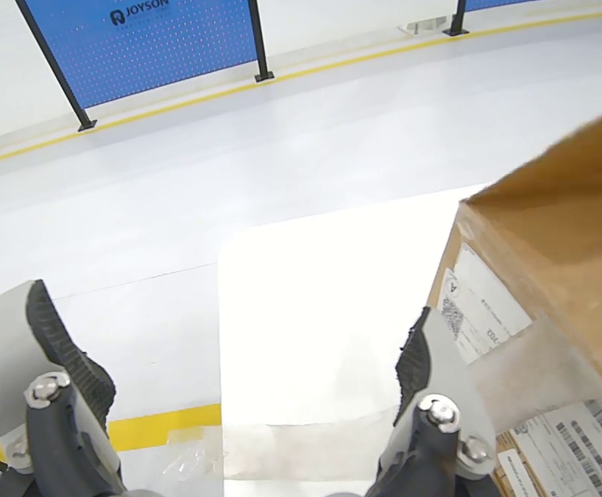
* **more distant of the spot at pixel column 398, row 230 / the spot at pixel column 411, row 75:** spot at pixel column 411, row 75
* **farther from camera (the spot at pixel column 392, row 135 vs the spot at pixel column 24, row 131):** spot at pixel column 24, row 131
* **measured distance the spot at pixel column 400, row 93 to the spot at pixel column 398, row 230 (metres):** 2.01
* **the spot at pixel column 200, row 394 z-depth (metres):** 1.02
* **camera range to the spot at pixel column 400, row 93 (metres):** 2.24
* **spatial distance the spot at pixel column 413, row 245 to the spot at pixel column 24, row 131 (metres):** 3.08
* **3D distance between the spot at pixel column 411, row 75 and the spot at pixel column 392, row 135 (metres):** 0.74
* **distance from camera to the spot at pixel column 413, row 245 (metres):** 0.46
